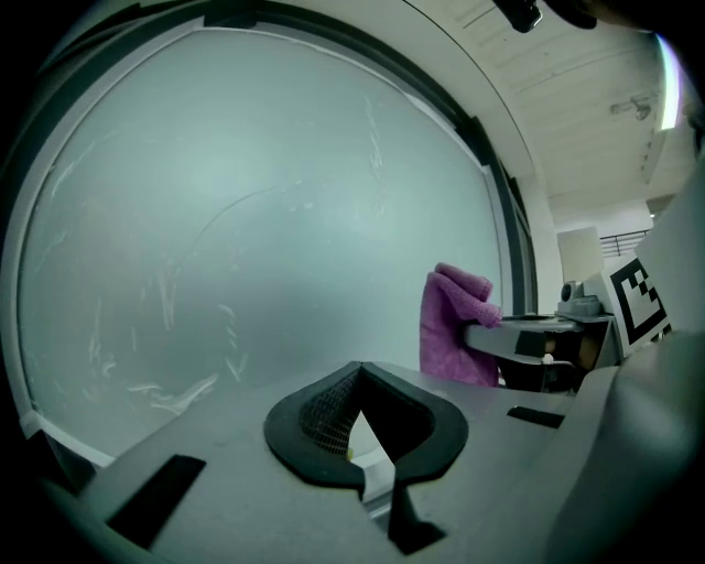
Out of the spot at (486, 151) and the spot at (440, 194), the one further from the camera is the spot at (486, 151).
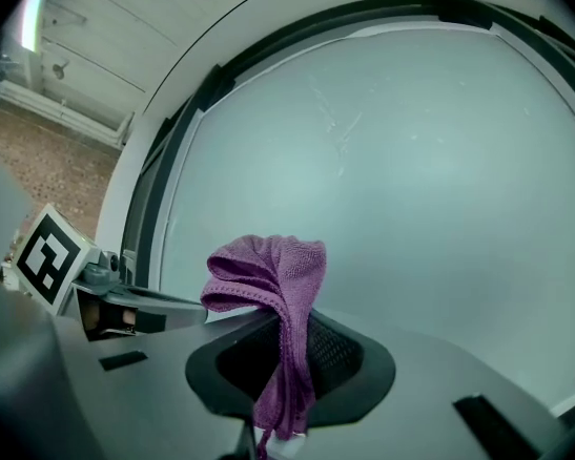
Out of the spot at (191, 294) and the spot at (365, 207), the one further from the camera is the spot at (191, 294).
